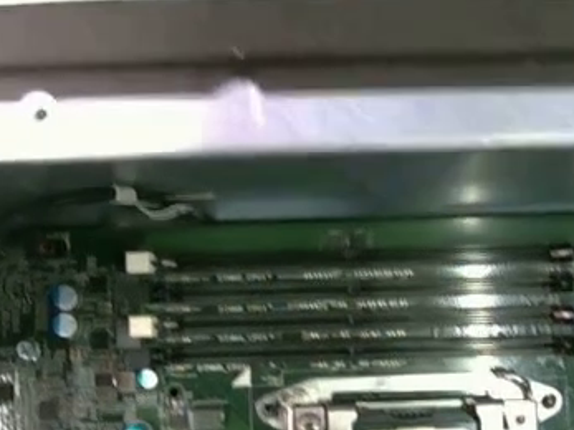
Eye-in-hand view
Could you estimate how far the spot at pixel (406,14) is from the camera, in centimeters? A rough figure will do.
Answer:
The spot at pixel (406,14) sits about 8 centimeters away.
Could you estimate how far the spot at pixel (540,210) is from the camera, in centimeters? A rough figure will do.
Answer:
The spot at pixel (540,210) sits about 22 centimeters away.
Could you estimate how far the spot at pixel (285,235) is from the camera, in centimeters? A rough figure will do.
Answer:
The spot at pixel (285,235) sits about 22 centimeters away.
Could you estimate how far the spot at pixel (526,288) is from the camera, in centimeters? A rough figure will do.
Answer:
The spot at pixel (526,288) sits about 23 centimeters away.
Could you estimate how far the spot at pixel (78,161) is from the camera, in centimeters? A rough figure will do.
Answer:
The spot at pixel (78,161) sits about 8 centimeters away.
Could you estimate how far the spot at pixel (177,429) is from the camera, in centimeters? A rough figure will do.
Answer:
The spot at pixel (177,429) sits about 21 centimeters away.
